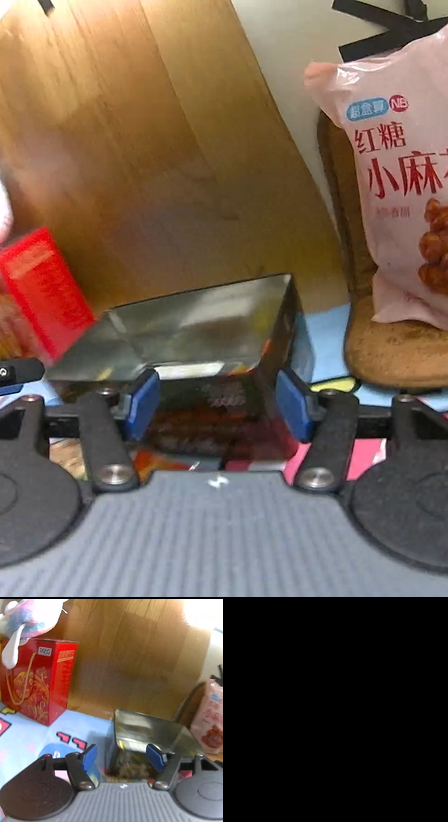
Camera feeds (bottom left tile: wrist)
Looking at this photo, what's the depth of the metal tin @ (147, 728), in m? Close to 0.237 m.
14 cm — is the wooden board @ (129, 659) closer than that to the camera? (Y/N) N
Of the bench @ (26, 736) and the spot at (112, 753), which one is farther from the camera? My answer is the bench @ (26, 736).
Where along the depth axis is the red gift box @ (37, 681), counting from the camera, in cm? Its depth is about 23.1 cm.
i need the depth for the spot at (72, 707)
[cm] The depth is 37.2 cm.
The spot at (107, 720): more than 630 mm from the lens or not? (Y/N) N
